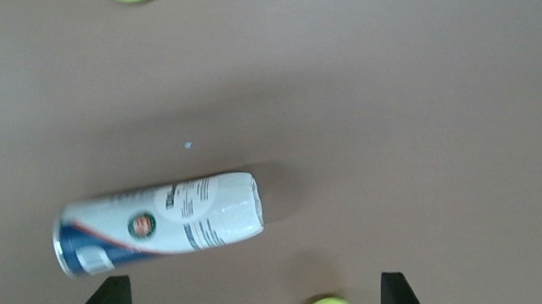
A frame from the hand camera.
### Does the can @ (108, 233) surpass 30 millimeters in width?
yes

